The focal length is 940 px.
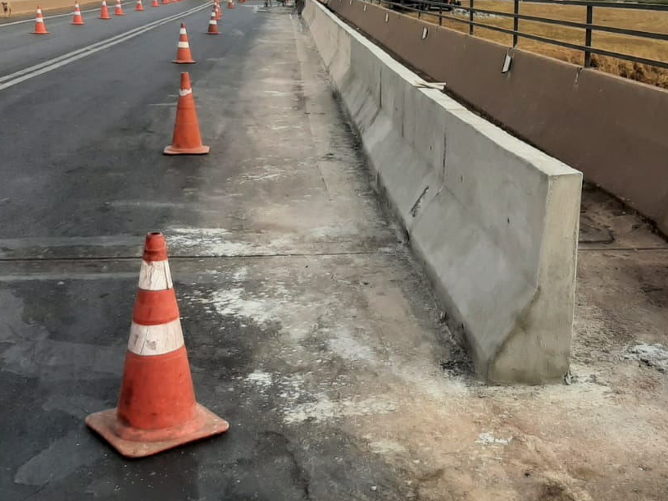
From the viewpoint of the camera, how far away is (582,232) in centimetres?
673

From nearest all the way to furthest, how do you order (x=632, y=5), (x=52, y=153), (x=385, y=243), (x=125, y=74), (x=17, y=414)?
(x=17, y=414), (x=385, y=243), (x=632, y=5), (x=52, y=153), (x=125, y=74)

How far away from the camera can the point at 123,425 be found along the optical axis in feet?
13.3

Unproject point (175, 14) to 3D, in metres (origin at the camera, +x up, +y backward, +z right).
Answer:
(10.56, -42.01, -7.04)

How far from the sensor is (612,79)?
8.04 meters

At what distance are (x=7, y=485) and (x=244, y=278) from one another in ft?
8.43

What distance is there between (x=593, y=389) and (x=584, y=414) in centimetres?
27

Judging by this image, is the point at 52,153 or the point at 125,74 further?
the point at 125,74

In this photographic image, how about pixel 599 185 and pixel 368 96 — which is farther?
pixel 368 96

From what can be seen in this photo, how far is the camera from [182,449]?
3.93 meters

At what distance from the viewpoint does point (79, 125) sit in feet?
37.9

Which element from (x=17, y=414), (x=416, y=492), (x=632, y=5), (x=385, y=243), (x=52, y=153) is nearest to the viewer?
(x=416, y=492)

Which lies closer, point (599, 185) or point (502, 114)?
point (599, 185)

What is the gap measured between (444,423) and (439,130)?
8.74 feet

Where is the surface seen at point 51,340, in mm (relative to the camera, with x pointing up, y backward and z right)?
(-458, -5025, -1451)

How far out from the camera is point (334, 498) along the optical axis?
3524 mm

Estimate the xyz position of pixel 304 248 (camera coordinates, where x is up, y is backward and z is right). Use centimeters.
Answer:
(2, -666, -20)

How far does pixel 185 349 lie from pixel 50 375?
695 millimetres

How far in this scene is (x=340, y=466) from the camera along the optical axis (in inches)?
148

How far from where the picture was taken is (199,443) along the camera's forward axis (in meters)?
3.98

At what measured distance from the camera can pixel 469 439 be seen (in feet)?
12.9

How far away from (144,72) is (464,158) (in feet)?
42.3

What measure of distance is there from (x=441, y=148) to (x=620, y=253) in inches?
55.9
